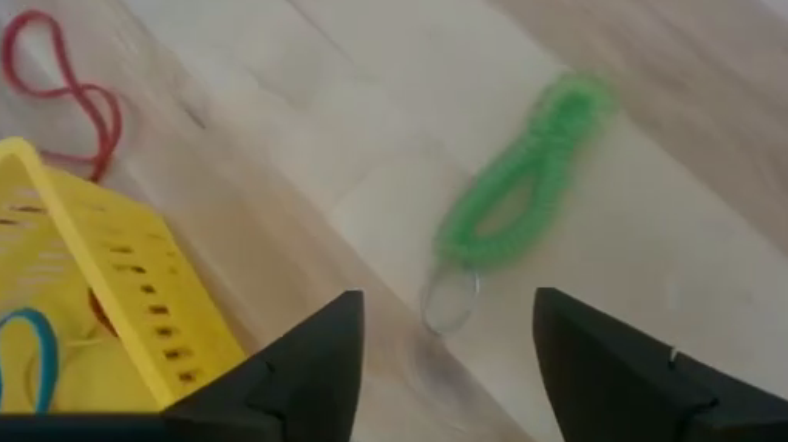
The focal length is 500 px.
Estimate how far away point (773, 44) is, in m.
0.139
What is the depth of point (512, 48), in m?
0.157
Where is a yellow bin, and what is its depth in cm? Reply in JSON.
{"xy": [30, 240], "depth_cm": 16.2}
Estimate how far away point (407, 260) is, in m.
0.163
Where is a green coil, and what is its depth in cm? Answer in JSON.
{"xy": [577, 102], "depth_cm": 15.1}
